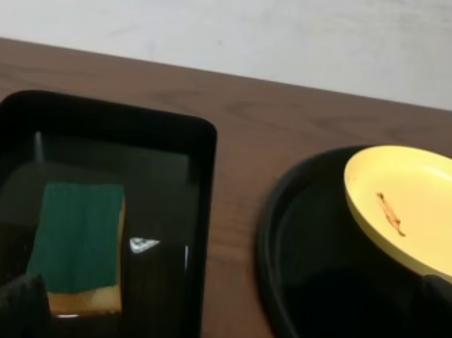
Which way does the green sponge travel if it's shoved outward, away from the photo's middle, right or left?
Left
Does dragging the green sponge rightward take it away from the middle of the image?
No
